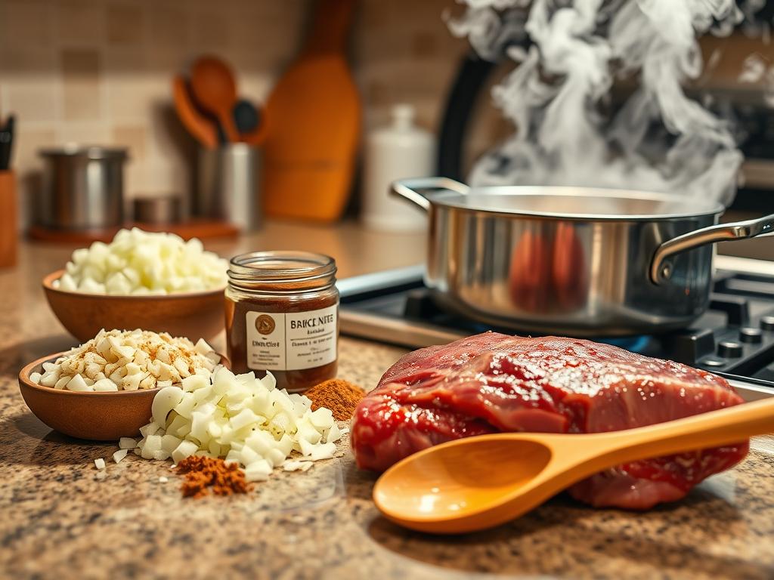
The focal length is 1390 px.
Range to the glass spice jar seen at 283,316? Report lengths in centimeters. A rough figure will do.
Maybe 97 cm.
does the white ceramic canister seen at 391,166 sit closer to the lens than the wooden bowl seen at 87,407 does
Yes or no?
No
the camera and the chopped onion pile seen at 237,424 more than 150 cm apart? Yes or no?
No
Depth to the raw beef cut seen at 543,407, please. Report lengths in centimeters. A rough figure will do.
84 cm from the camera.
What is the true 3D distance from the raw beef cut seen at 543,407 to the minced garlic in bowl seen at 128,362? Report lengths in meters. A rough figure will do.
I'd say 0.28 m.
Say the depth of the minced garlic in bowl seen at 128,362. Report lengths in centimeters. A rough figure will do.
92 cm or so.
